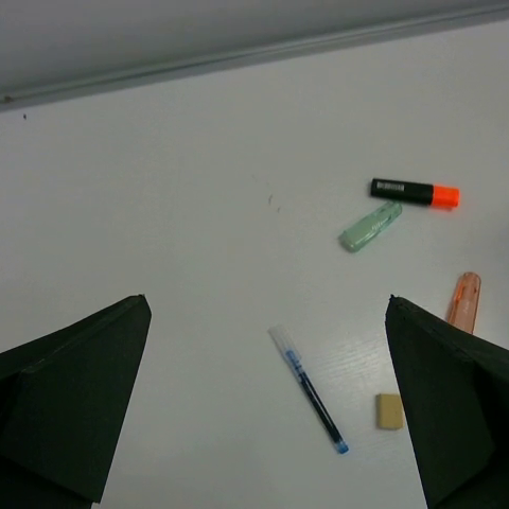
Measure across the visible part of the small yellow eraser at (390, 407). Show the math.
Real size ≈ 3.2 cm
Endpoints: (390, 395), (390, 428)
Size in pixels = 428 - 395 = 33 px
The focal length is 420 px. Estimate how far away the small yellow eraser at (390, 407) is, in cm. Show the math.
Depth = focal length · real size / size in pixels = 420 · 3.2 / 33 = 40.7 cm
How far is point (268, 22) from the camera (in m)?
0.595
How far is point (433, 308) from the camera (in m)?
0.460
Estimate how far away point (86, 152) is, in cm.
52.8
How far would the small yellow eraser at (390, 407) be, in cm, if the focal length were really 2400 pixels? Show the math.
Depth = focal length · real size / size in pixels = 2400 · 3.2 / 33 = 232.7 cm
